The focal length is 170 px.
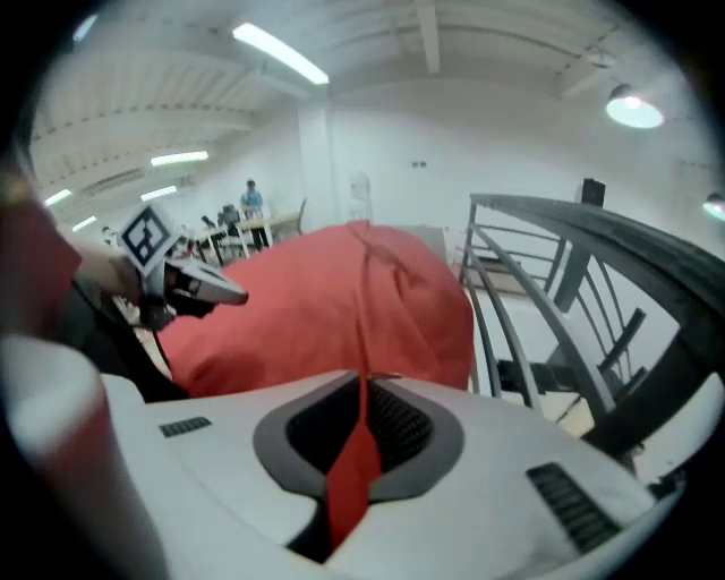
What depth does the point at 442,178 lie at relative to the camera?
210.7cm

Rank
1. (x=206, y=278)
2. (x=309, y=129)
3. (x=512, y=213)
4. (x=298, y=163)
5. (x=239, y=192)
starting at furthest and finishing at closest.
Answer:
(x=239, y=192), (x=298, y=163), (x=309, y=129), (x=512, y=213), (x=206, y=278)

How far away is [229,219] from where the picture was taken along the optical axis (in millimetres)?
3637

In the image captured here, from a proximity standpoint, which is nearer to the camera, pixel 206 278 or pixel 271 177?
pixel 206 278

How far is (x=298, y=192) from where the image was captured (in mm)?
3027

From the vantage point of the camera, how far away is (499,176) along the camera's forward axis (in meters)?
1.75

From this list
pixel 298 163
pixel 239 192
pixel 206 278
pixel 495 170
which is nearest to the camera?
pixel 206 278

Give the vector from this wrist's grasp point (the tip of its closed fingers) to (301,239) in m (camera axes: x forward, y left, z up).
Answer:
(0.733, 0.311, 0.290)

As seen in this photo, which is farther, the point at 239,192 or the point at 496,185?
the point at 239,192

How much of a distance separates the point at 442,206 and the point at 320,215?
2.09 meters

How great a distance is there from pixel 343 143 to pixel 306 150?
25.93 inches

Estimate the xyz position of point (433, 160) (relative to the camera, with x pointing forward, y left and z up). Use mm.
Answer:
(2029, -998, 1793)

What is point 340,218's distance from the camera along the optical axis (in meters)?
2.99

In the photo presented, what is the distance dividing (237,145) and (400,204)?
4203 mm

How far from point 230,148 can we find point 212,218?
2.65 m

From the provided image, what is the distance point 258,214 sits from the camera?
3.12 metres

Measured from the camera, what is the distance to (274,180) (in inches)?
120.81

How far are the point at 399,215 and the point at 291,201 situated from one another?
2.22 metres

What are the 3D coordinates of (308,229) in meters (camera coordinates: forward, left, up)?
(3.225, 1.088, 1.115)

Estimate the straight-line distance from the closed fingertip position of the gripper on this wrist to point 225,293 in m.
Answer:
0.21

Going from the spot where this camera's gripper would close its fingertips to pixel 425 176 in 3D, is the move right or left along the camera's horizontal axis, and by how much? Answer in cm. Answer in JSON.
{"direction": "right", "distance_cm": 91.5}

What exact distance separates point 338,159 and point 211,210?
5046mm

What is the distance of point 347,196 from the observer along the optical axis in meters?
2.76

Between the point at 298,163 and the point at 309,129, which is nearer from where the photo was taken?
the point at 309,129

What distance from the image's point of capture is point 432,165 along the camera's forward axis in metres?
2.08

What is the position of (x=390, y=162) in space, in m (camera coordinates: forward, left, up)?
(2.261, -0.406, 1.871)
